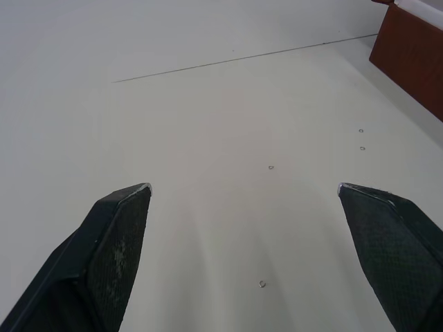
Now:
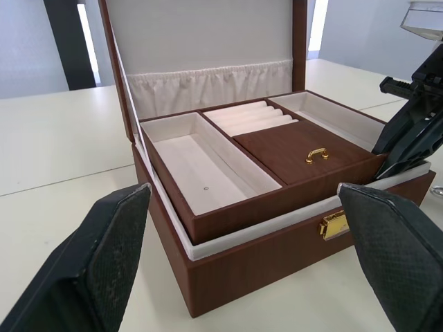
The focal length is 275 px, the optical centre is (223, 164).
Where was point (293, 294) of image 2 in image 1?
out of view
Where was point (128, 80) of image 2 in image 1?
out of view
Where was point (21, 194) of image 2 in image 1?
[240, 65]
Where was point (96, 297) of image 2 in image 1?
on the gripper
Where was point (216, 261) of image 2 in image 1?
out of view
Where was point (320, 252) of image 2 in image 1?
out of view
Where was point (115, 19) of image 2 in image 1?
out of view
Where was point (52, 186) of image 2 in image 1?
[268, 59]
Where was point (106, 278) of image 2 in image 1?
on the gripper
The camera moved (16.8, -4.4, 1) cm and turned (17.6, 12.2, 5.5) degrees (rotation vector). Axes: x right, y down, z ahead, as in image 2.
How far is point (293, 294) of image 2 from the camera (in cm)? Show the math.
In image 1: out of view, so can't triangulate
Depth by eye ≈ 19.4 cm
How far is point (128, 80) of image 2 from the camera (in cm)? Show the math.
In image 1: out of view, so can't triangulate
Depth by eye ≈ 27.8 cm
